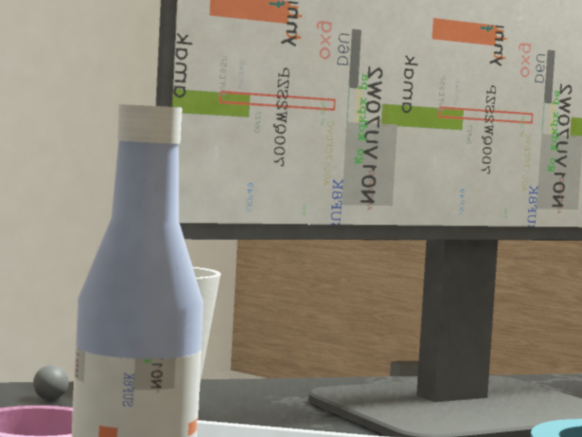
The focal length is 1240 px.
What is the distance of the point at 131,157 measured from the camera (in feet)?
1.906

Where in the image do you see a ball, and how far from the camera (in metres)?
(50, 382), 0.968 metres

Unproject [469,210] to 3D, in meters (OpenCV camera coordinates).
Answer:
(0.143, -0.006, 0.991)

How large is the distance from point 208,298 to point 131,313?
45.1cm

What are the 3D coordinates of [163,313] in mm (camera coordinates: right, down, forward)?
(-59, 44, 573)

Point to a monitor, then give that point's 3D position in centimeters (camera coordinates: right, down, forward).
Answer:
(440, 151), at (11.7, -5.3, 97.1)

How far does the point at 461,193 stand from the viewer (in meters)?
0.986

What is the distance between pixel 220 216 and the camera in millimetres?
879

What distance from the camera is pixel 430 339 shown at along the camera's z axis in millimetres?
1010

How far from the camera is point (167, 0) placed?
845 mm

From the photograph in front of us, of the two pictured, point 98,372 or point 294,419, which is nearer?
point 98,372

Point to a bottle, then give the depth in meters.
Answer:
(140, 300), 0.570 meters

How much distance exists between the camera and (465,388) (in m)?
1.018

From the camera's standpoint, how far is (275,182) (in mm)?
899

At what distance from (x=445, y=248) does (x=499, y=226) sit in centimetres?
5.1

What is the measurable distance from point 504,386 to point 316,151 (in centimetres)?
31.0

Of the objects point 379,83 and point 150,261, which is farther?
point 379,83

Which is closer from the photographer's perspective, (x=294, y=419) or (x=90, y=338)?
(x=90, y=338)

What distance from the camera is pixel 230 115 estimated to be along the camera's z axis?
34.48 inches

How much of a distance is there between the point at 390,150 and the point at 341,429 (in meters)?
0.215
